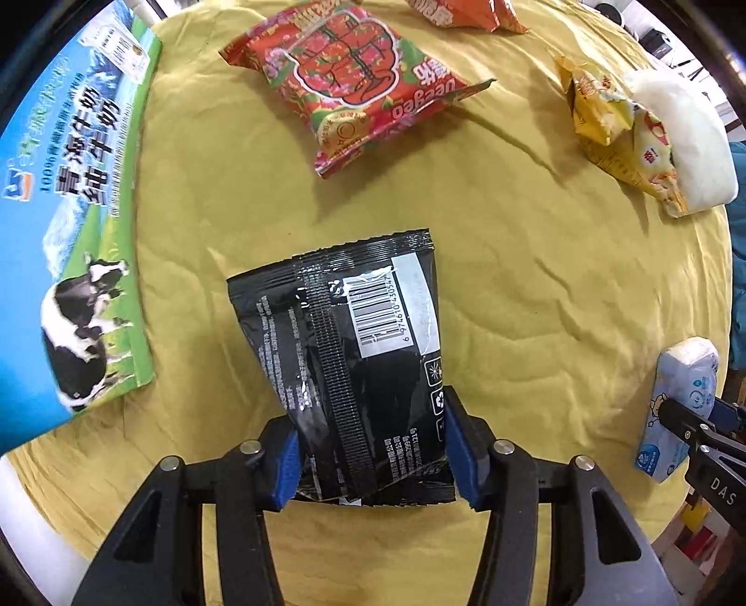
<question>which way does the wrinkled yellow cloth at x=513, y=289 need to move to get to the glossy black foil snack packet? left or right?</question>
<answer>Left.</answer>
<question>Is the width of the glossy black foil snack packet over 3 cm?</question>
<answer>Yes.</answer>
